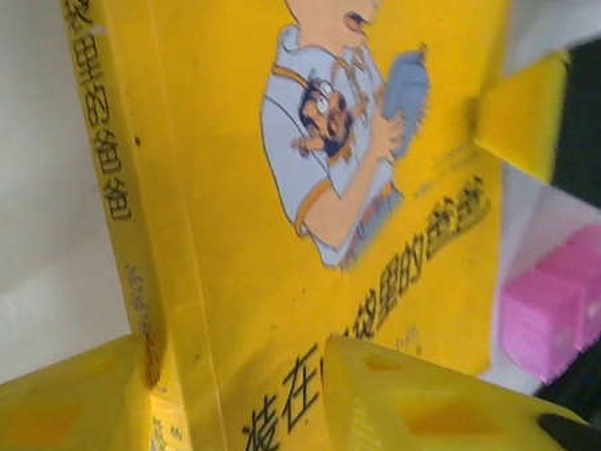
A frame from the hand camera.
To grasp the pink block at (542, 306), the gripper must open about 3.1 cm.
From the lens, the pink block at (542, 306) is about 21.7 cm away.
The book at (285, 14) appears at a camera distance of 10.2 cm.
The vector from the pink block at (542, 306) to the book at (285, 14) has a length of 18.7 cm.
